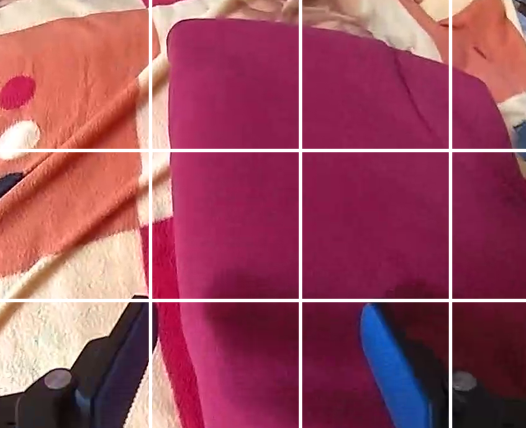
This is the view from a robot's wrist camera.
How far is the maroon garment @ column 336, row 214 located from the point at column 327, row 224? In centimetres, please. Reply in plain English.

Best guess: 0.6 centimeters.

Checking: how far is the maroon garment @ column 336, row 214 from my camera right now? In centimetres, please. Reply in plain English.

It's roughly 15.5 centimeters from the lens.

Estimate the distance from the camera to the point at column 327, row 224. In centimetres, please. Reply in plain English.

I'd estimate 15.3 centimeters.

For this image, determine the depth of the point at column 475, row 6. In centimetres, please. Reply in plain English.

Somewhere near 45.2 centimeters.

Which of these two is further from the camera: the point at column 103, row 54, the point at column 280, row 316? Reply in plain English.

The point at column 103, row 54, it's more distant.

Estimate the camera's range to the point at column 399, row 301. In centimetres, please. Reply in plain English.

The point at column 399, row 301 sits about 13.9 centimeters away.

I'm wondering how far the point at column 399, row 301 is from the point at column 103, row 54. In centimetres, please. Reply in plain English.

approx 26.1 centimeters

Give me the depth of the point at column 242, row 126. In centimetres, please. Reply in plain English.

Roughly 17.3 centimeters from the viewpoint.

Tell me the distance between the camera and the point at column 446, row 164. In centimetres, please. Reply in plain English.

I'd estimate 17.5 centimeters.

